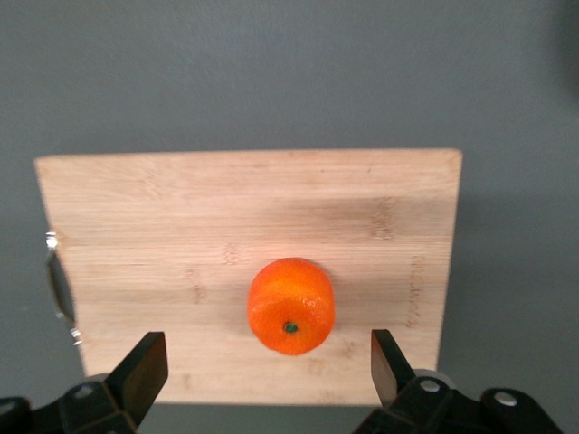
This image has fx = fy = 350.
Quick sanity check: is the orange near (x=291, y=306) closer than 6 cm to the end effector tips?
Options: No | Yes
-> No
